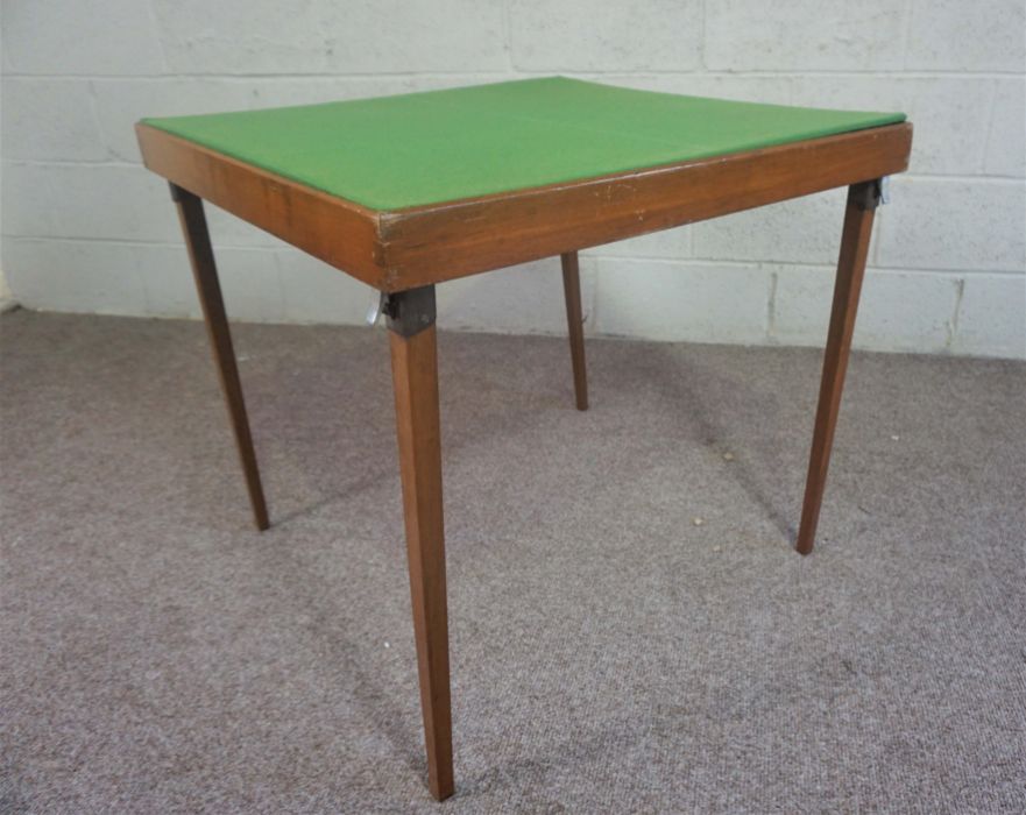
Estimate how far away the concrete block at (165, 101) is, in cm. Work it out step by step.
Endpoints: (93, 105), (257, 105)
True size ≈ 30.5 cm
Apparent size = 257 − 93 = 164 px
Focal length ≈ 910 px
Depth = focal length × true size / apparent size = 910 × 30.5 / 164 = 169.2 cm
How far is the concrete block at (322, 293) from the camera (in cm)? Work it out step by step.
Endpoints: (285, 293), (379, 293)
True size ≈ 18.4 cm
Apparent size = 379 − 285 = 94 px
Depth = focal length × true size / apparent size = 910 × 18.4 / 94 = 178.1 cm
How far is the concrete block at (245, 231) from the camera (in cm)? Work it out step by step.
Endpoints: (203, 202), (291, 246)
True size ≈ 19.3 cm
Apparent size = √((291 − 203)² + (246 − 202)²) = 98 px
Depth = focal length × true size / apparent size = 910 × 19.3 / 98 = 179.2 cm
